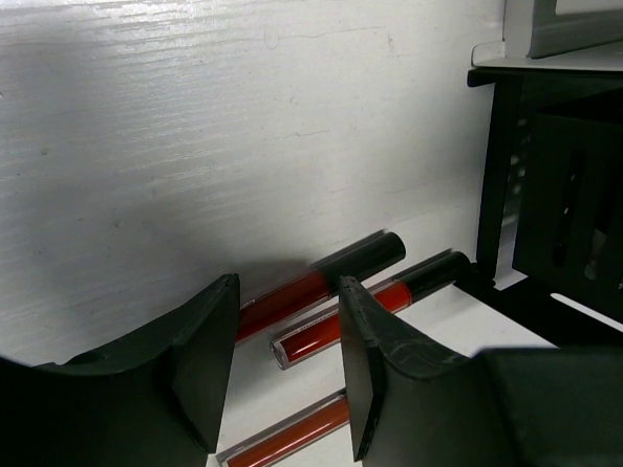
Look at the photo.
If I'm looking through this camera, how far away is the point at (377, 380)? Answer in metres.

around 0.077 m

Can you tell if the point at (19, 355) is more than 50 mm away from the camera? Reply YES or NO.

YES

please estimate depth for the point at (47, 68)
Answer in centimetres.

around 10.1 cm

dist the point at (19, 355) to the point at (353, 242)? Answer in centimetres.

around 12.4 cm

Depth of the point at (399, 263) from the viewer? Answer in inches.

around 7.6 in

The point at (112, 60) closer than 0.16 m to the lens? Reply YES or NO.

YES

